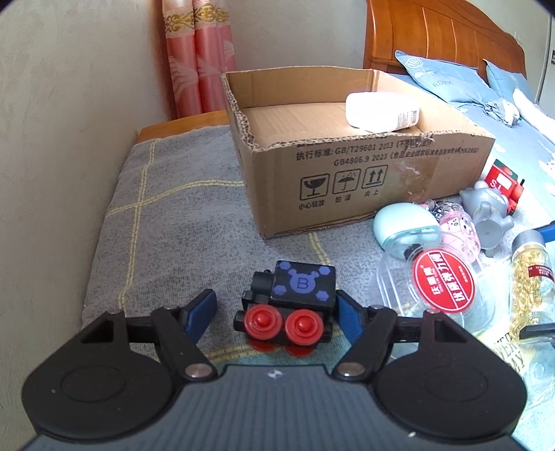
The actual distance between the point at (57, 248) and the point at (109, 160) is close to 15 cm.
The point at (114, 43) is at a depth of 24 cm.
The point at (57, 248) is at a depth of 14 cm.
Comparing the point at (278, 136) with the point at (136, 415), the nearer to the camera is the point at (136, 415).
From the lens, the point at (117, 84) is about 27 cm away.
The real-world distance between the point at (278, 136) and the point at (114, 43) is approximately 29 cm.
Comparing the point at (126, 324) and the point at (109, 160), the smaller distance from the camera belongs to the point at (126, 324).
